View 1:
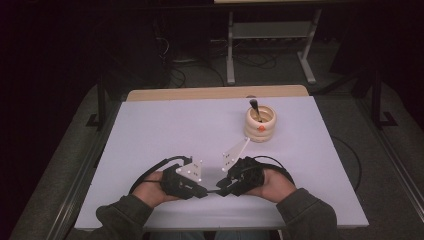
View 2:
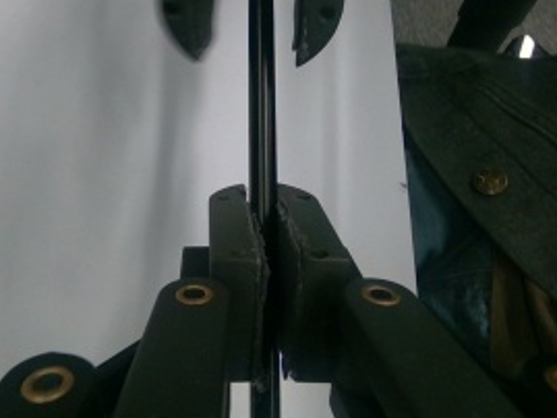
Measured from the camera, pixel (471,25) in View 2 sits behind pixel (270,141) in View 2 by 35 cm.
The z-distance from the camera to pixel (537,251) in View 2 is 25 cm.
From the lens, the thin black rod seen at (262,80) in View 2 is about 10 cm away.
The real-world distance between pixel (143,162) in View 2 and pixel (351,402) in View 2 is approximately 13 cm.
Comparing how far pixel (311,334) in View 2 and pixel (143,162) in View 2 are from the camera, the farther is pixel (143,162) in View 2.
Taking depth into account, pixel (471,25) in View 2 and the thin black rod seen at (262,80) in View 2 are 43 cm apart.
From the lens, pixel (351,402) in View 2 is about 7 cm away.
